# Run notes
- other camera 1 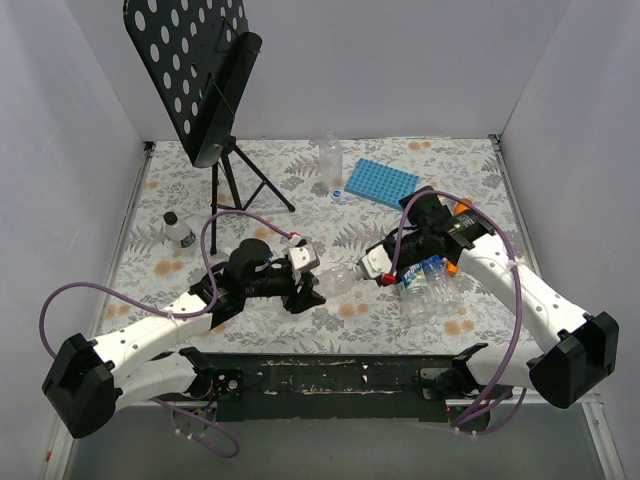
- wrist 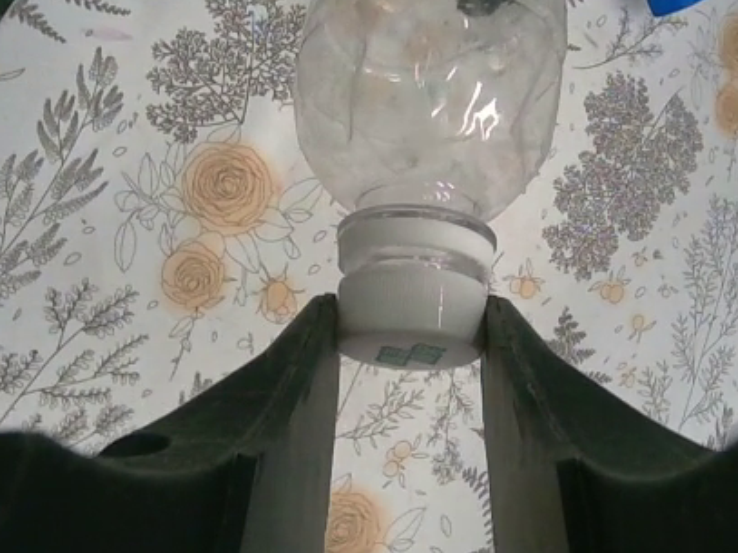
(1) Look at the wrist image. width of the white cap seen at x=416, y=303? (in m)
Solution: 0.028
